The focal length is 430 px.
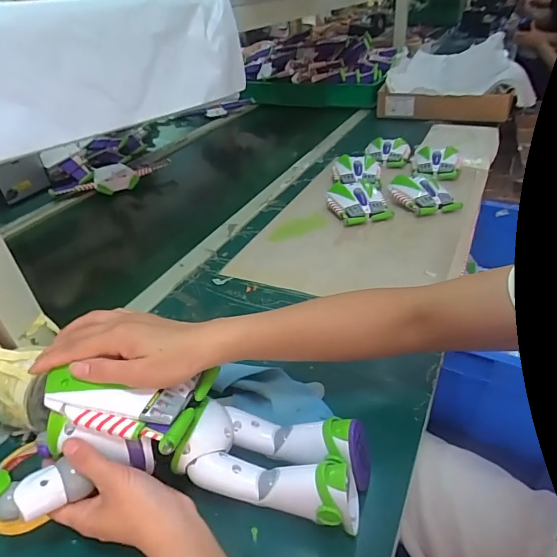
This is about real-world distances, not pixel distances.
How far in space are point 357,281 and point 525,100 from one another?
1.028m

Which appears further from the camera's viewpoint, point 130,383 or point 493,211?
point 493,211

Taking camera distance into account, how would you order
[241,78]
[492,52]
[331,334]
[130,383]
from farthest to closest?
1. [492,52]
2. [241,78]
3. [331,334]
4. [130,383]

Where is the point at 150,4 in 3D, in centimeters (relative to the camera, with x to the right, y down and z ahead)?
(-16.6, -35.6, 55.2)

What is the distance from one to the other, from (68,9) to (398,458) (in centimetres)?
60.1

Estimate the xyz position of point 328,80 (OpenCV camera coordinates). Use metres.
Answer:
(0.167, -0.657, 1.412)

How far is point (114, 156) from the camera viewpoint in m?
1.105

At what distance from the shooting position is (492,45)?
1484 mm

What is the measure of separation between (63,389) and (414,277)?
485 millimetres

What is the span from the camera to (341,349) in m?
0.396

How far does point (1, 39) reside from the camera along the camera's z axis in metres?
0.397

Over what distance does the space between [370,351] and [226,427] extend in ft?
0.493

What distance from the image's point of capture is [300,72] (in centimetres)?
146.4

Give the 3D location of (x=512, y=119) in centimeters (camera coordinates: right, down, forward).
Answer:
(71.9, -48.8, 130.6)

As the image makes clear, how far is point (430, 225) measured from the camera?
0.753m

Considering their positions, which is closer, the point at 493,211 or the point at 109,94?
the point at 109,94

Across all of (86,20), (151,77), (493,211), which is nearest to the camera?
(86,20)

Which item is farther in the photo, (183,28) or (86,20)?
(183,28)

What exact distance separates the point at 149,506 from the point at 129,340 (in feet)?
0.401

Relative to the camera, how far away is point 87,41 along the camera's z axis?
1.620ft

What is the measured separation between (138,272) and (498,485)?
153.2cm

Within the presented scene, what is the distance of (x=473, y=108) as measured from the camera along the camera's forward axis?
1231mm

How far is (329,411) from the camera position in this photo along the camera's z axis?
0.448m
